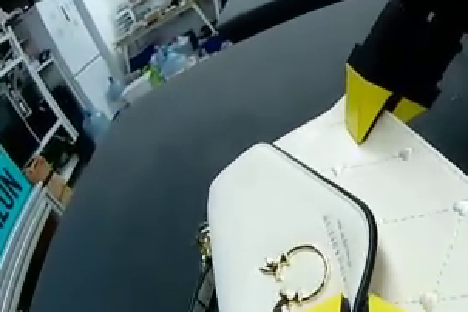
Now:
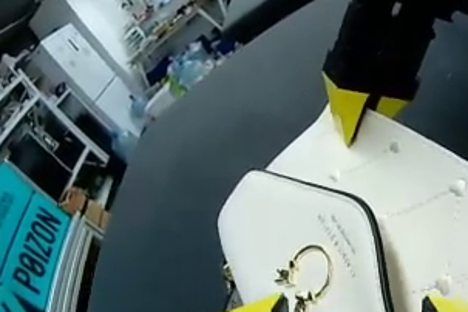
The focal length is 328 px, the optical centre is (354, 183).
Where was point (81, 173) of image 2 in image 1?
[48, 146]
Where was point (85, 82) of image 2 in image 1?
[69, 54]
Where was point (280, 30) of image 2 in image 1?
[279, 32]
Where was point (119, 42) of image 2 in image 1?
[110, 21]
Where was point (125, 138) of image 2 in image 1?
[98, 119]
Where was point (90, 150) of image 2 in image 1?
[61, 124]
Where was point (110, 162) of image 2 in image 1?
[78, 141]
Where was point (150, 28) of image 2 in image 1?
[142, 13]
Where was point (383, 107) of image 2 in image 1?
[401, 109]
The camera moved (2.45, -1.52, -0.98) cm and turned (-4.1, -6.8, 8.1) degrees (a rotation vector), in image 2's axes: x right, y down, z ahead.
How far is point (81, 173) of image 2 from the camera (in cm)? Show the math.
Match in image 1: (48, 146)
Lens distortion: too large to triangulate
Estimated depth ≈ 280.3 cm
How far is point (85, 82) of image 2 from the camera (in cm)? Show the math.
Match in image 1: (69, 54)
Lens distortion: too large to triangulate
Estimated depth ≈ 300.6 cm
